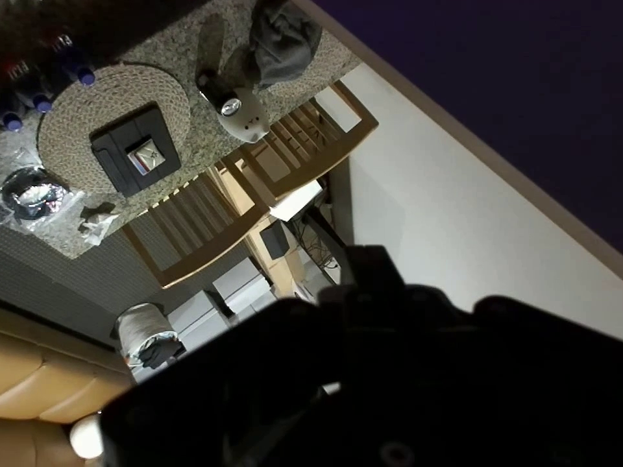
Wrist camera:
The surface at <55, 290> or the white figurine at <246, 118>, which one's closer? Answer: The white figurine at <246, 118>
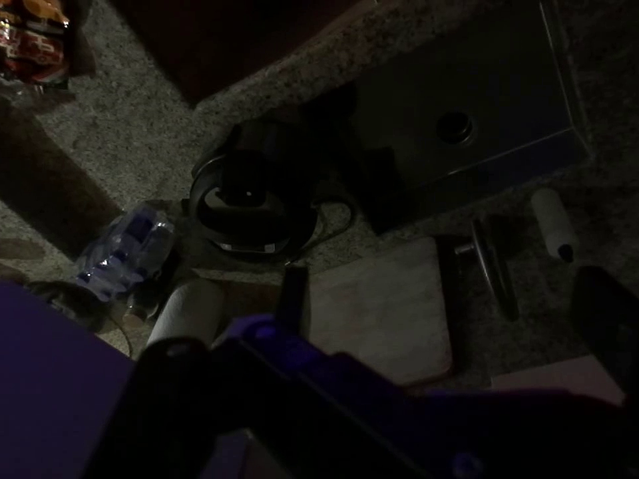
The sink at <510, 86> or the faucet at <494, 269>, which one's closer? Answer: The faucet
